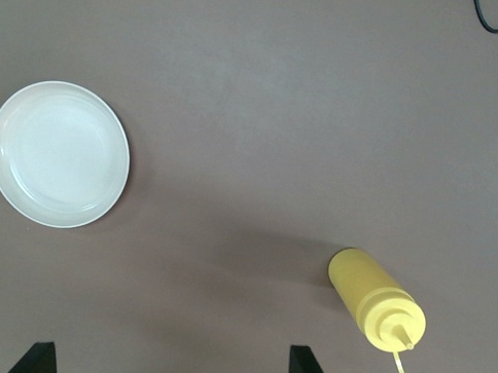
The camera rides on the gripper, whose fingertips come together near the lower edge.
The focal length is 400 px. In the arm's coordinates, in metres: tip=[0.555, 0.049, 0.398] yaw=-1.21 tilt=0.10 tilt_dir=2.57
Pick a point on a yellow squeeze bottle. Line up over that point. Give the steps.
Yellow squeeze bottle: at (374, 309)
Where the gripper would land: (215, 201)
Error right in the picture ≈ 0.167 m
Error up in the picture ≈ -0.085 m
Picture right, in the arm's axes = (cos(yaw), sin(yaw)) = (cos(-1.21), sin(-1.21)) = (0.353, -0.936)
Picture up, in the arm's axes = (-sin(yaw), cos(yaw)) = (0.936, 0.353)
Move = error right × picture right + error up × picture up = 0.167 × (0.353, -0.936) + (-0.085) × (0.936, 0.353) = (-0.021, -0.186) m
Goal = tip + move = (0.555, 0.049) + (-0.021, -0.186) = (0.534, -0.137) m
Distance to move = √((-0.021)² + (-0.186)²) = 0.187 m
Lined up before moving (within 0.02 m)? 0.187 ≥ 0.02, so no
